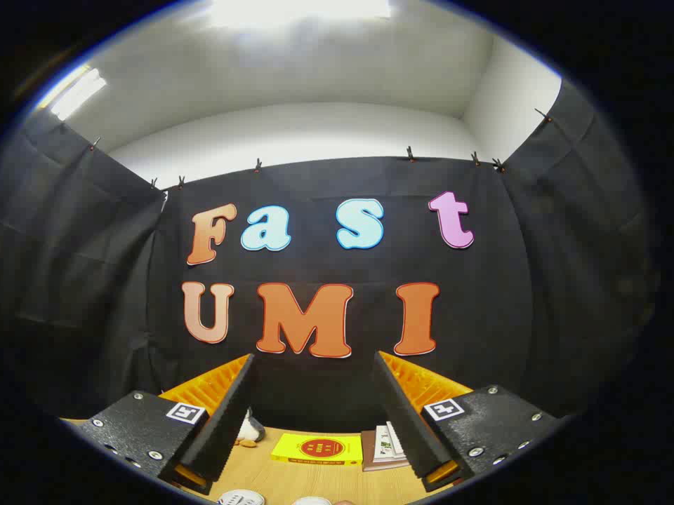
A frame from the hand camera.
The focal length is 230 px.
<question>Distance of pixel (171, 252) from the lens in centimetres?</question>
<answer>100.6</answer>
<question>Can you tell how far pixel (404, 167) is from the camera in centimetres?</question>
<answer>100.0</answer>
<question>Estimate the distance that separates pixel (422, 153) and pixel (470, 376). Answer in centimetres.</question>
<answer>150.0</answer>
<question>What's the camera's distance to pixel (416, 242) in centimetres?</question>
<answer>86.0</answer>
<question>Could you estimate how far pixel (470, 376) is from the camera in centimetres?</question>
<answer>63.9</answer>
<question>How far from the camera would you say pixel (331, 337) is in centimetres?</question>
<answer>76.7</answer>
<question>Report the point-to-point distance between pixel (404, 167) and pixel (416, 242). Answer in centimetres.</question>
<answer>44.1</answer>
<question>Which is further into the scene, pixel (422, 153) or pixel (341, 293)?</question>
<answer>pixel (422, 153)</answer>
